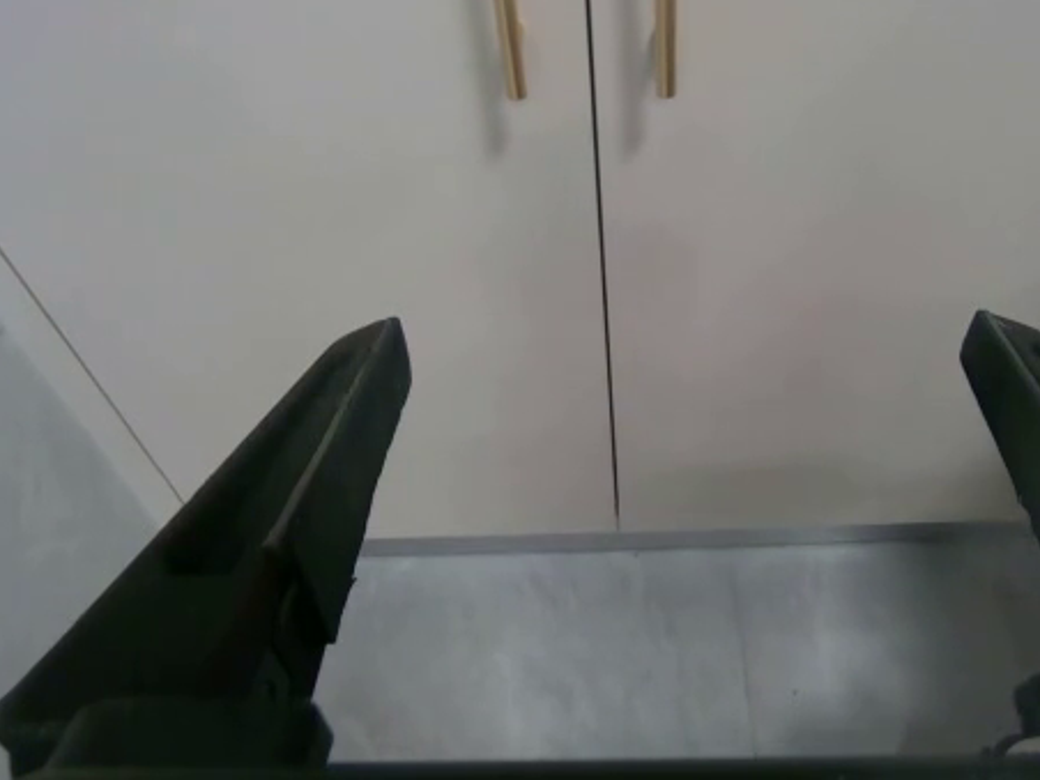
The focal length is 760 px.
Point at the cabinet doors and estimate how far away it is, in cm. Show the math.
Location: (590, 226)
Opposite edges: (3, 246), (599, 246)
Size in the image = 599 - 3 = 596 px
Actual size ~ 35.9 cm
Distance from the camera = focal length * actual size / size in the image = 760 * 35.9 / 596 = 45.8 cm
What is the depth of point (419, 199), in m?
0.431
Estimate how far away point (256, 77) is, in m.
0.383
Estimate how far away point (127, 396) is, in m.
0.537
